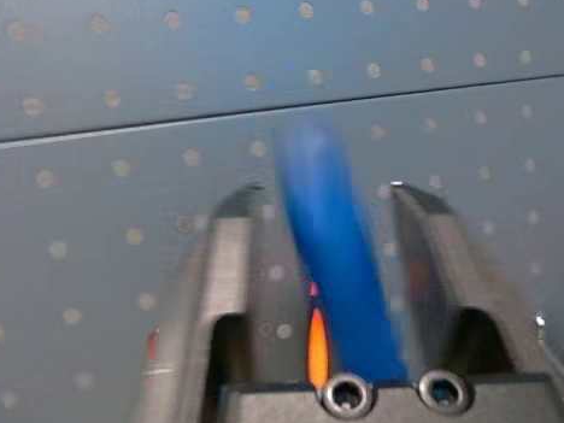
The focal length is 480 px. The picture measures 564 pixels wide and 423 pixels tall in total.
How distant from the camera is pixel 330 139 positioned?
6.80 inches

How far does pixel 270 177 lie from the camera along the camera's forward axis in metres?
0.17

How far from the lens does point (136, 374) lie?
17.4 cm

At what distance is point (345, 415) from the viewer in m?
0.06

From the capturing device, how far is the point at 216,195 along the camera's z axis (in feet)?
0.56

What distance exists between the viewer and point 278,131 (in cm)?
17.0

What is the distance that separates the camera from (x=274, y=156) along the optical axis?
17.1 centimetres

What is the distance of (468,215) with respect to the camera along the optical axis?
0.616 feet
